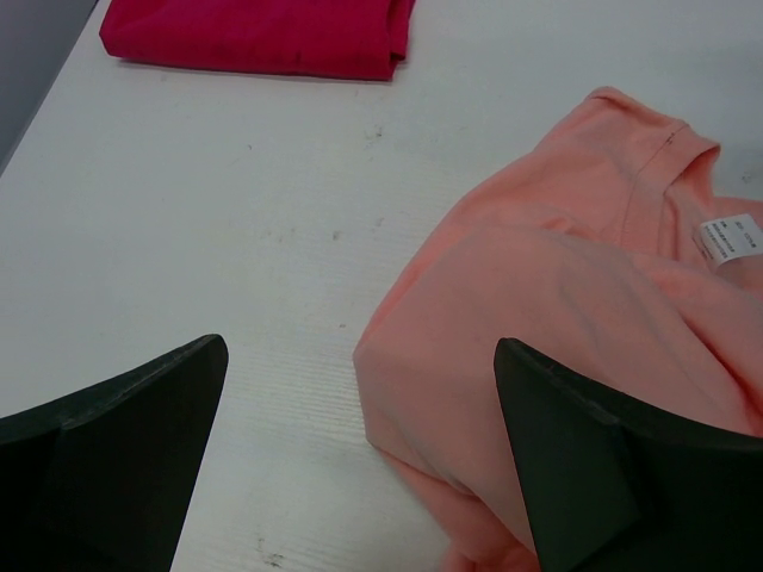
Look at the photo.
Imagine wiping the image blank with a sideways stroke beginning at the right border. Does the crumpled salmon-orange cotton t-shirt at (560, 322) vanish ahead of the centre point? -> yes
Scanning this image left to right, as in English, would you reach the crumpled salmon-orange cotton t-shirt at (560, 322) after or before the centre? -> after
